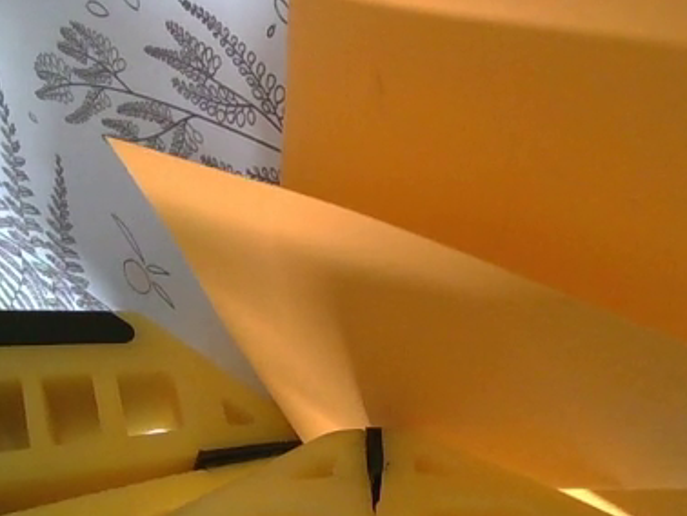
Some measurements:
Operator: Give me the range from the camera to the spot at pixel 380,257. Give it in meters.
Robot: 0.084 m
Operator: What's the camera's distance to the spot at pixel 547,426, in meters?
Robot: 0.083 m
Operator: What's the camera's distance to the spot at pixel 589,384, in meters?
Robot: 0.076 m
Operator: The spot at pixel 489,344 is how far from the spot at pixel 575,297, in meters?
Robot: 0.011 m
